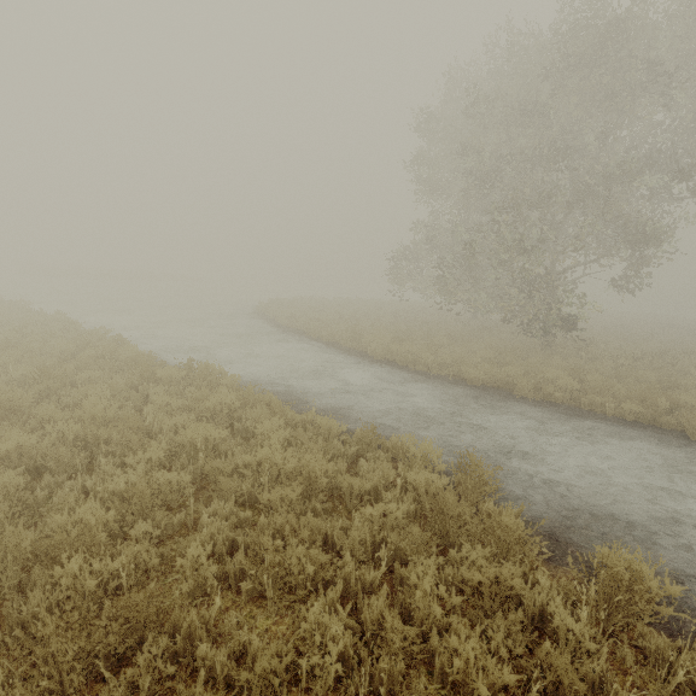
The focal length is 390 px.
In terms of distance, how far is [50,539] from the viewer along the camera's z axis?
3.50 m

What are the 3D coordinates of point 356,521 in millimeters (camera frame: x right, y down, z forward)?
(92, 2022, 4518)

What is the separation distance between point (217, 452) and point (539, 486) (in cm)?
531

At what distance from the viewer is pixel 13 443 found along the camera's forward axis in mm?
5298

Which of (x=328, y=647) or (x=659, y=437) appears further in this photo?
(x=659, y=437)

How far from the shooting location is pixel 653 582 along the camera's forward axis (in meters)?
3.65

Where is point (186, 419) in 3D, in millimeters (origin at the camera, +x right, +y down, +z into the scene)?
(-2885, 1268, 6812)

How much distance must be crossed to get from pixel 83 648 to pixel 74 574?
0.57 m

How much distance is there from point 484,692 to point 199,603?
257 centimetres

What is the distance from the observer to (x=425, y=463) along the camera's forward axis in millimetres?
6035

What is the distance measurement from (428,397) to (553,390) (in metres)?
3.51

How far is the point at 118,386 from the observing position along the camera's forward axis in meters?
8.43

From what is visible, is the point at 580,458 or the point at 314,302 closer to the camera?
the point at 580,458

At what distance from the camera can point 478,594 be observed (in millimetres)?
4114

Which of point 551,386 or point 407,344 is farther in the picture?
point 407,344

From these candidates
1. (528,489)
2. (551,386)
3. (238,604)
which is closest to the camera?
(238,604)

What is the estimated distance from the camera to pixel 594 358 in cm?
1574

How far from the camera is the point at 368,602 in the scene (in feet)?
12.7

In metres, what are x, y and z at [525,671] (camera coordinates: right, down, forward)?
(1.41, 2.57, 3.14)

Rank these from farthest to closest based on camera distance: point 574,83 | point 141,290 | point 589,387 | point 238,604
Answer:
1. point 141,290
2. point 574,83
3. point 589,387
4. point 238,604

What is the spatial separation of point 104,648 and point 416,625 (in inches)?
99.8

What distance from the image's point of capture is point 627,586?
3940mm
